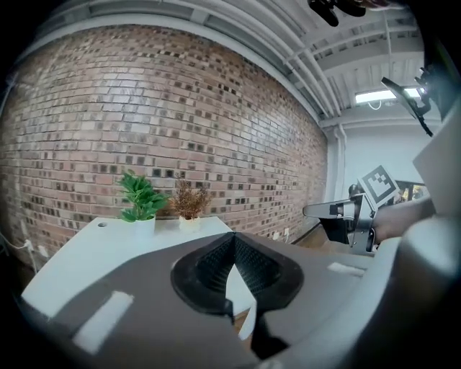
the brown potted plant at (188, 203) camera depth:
46.9 cm
